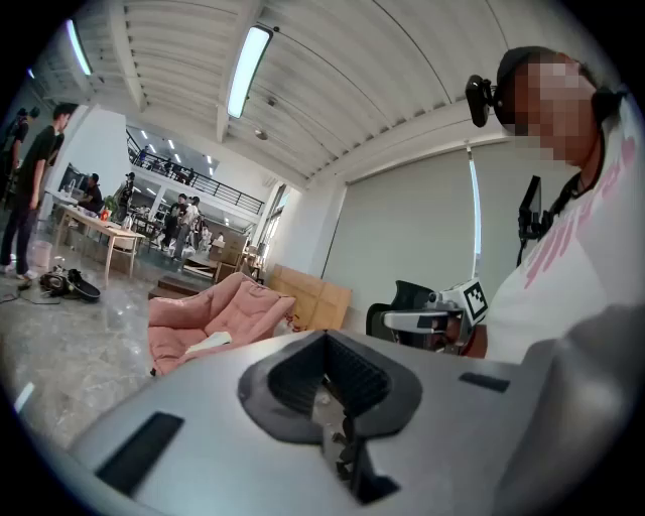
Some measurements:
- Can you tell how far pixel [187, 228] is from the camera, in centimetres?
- ~267.4 cm
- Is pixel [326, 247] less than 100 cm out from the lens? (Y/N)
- N
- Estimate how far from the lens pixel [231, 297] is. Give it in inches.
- ~38.5 in
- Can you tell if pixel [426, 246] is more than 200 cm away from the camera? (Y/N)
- N
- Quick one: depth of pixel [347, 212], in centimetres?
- ~202.2 cm
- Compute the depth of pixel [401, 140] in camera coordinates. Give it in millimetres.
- ~1236 mm
